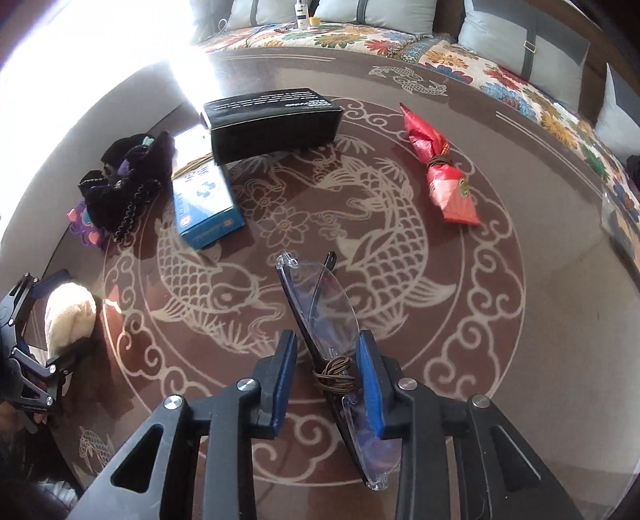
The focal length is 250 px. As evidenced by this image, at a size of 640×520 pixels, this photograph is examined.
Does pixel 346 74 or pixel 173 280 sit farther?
pixel 346 74

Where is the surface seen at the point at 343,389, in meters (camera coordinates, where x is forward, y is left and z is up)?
(0.115, -0.010, -0.058)

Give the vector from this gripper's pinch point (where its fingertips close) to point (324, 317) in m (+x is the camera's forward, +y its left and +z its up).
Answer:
(0.005, 0.001, 0.013)

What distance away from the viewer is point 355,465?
10.2 cm

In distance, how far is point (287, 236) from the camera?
0.508ft

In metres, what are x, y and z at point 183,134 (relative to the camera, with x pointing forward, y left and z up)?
(0.182, 0.136, 0.136)

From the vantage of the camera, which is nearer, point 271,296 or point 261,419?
point 261,419

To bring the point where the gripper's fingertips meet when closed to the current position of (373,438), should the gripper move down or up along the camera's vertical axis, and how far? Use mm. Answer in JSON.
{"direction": "down", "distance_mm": 49}

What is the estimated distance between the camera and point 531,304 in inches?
4.93

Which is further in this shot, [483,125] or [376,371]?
[483,125]

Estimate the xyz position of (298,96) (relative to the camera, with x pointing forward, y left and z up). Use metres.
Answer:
(0.163, 0.021, 0.146)

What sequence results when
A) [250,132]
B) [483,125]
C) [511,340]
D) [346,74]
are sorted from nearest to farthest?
[511,340] < [250,132] < [483,125] < [346,74]

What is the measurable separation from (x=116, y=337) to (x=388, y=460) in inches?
8.08

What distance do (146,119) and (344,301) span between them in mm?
361

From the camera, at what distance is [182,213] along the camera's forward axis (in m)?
0.139

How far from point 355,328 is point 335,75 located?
12.29 inches

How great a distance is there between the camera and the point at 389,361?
3.75 inches

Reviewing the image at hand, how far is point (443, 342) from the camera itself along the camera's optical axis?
0.124 m

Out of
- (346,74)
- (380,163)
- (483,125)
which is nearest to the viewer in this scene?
(380,163)

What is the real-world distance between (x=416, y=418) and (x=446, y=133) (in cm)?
24.1

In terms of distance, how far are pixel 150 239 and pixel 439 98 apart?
345 mm

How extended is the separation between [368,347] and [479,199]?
146 mm

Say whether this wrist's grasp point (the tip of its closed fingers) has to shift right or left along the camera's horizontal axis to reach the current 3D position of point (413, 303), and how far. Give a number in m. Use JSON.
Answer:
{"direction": "right", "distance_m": 0.050}

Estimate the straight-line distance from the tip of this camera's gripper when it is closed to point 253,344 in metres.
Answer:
0.040

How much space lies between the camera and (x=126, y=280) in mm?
153

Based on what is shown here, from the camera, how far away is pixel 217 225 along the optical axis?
14.4 centimetres

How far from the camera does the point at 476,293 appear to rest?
0.433 feet
